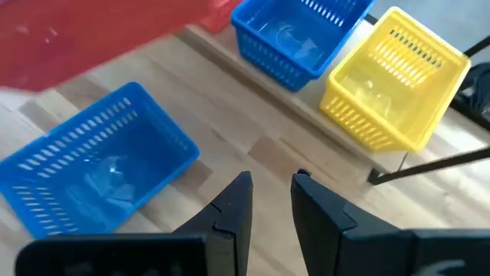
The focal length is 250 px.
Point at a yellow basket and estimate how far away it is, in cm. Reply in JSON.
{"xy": [393, 83], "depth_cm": 34.5}
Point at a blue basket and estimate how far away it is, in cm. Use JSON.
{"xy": [79, 179], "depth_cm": 27.6}
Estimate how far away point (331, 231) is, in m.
0.067
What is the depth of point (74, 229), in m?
0.257
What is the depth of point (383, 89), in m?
0.341
